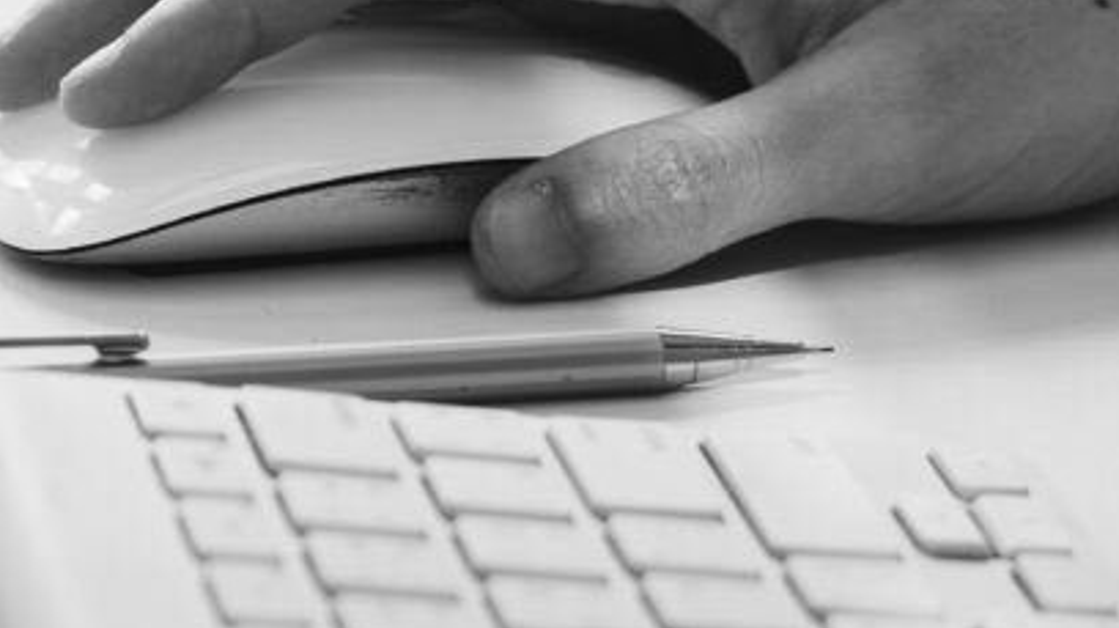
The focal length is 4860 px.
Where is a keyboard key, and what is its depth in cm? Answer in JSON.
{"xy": [802, 500], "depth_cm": 58.1}
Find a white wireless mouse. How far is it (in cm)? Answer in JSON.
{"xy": [311, 146], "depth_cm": 65.3}
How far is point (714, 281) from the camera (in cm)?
65.9
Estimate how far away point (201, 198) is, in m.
0.648
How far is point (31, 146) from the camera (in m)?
0.667
